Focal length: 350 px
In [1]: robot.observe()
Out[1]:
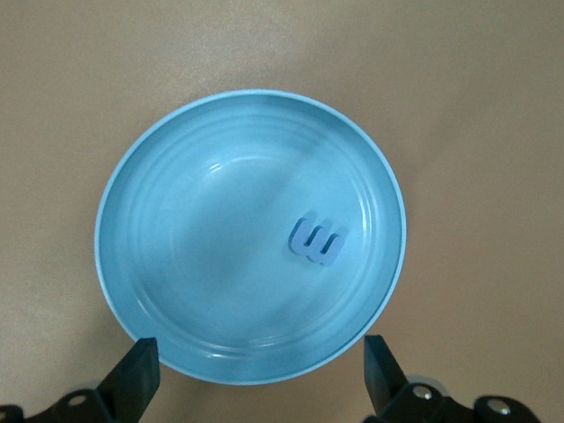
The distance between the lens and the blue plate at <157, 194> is 22 cm.
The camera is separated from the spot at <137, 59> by 21 cm.
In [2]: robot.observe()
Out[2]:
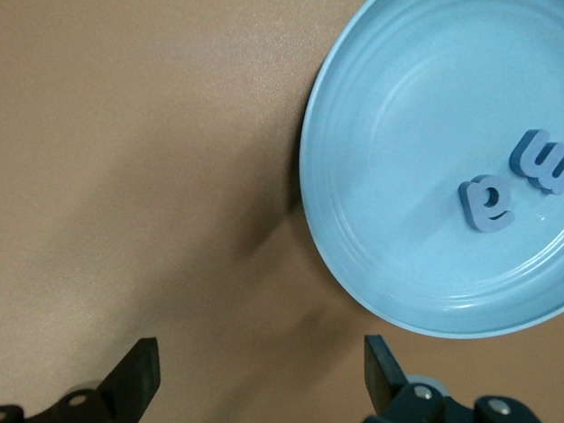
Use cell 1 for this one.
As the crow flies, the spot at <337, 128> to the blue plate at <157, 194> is 12 cm.
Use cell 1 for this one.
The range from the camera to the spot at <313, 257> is 24 cm.
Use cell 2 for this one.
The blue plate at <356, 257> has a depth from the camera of 19 cm.
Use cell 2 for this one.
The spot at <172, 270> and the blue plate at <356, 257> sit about 10 cm from each other.
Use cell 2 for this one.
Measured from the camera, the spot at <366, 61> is 17 cm away.
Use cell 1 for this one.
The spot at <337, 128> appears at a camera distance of 22 cm.
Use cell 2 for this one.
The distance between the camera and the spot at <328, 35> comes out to 17 cm.
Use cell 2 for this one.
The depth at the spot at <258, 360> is 22 cm.
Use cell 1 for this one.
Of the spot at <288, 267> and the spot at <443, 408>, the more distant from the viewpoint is the spot at <288, 267>.
